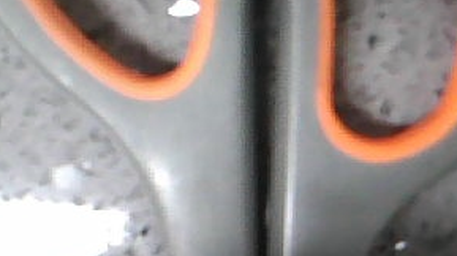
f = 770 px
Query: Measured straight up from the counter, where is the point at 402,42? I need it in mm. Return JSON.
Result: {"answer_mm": 0}
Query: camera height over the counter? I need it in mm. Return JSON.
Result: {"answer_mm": 120}
